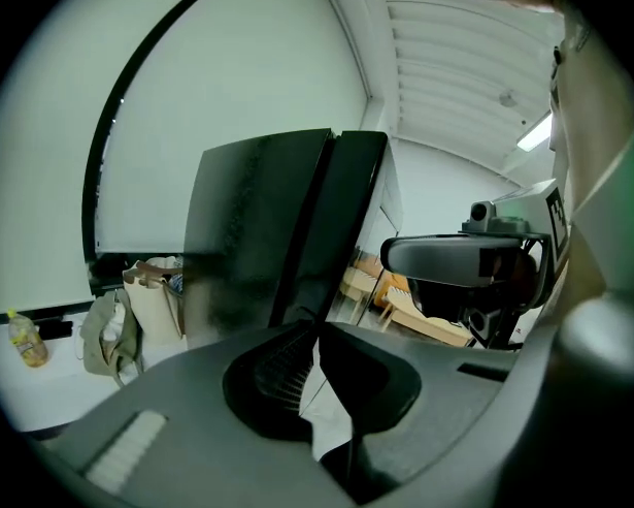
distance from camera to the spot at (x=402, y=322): 49.6 in
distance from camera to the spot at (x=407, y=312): 49.0 in
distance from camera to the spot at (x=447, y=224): 76.5 in
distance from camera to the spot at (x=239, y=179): 6.3 in
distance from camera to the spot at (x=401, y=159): 81.8 in
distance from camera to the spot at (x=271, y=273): 5.2 in
